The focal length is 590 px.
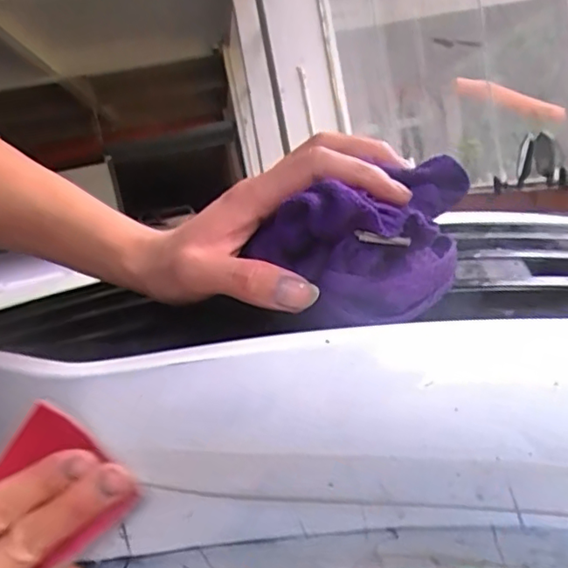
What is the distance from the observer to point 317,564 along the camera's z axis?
0.279 meters

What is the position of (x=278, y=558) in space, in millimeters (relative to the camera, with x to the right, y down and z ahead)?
(-3, 131, 280)

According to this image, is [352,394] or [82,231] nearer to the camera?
[352,394]

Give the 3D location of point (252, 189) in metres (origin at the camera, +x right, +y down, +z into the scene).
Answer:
(-0.017, -0.050, 0.309)

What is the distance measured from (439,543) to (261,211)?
0.182 m

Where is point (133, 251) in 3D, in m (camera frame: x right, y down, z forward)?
(-0.088, -0.019, 0.344)

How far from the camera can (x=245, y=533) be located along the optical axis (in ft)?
0.912

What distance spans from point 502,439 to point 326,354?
0.085 metres

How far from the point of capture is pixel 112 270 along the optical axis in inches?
13.96

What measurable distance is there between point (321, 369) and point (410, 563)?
99 millimetres

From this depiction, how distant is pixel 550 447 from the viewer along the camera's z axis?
0.251 metres

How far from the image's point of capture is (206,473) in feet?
0.909

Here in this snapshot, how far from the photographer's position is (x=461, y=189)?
1.013 feet

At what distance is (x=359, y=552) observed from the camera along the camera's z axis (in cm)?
27.4

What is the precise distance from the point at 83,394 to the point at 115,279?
8.9 cm

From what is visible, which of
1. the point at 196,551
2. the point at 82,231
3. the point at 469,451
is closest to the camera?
the point at 469,451

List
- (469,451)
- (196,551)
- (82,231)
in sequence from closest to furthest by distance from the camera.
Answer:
(469,451), (196,551), (82,231)

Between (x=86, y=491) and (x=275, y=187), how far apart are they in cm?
17.5

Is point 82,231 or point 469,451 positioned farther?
point 82,231

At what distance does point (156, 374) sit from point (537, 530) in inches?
7.37

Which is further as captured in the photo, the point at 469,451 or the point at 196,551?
the point at 196,551

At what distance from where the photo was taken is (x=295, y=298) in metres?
0.291

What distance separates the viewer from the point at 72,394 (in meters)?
0.293
